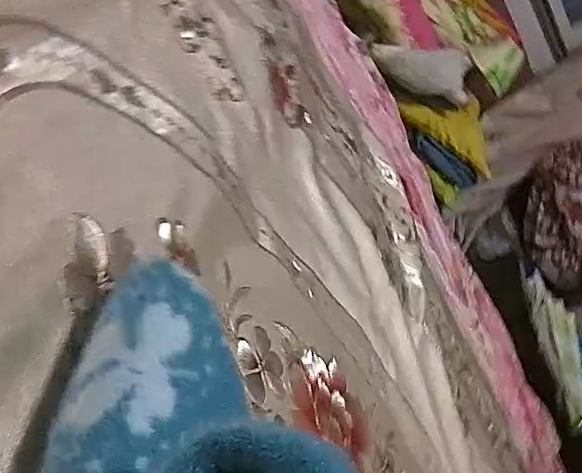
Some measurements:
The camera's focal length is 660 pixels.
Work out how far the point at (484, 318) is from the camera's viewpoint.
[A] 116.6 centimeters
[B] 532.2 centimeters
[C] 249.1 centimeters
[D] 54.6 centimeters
A
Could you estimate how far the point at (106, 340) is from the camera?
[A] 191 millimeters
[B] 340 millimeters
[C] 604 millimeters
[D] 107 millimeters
A
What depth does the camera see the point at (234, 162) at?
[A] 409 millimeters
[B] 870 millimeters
A
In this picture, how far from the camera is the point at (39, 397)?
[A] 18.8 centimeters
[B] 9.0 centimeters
A
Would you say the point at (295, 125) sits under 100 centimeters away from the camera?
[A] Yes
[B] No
A
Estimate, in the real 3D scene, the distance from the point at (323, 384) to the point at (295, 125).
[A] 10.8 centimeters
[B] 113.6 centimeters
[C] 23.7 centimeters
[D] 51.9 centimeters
C
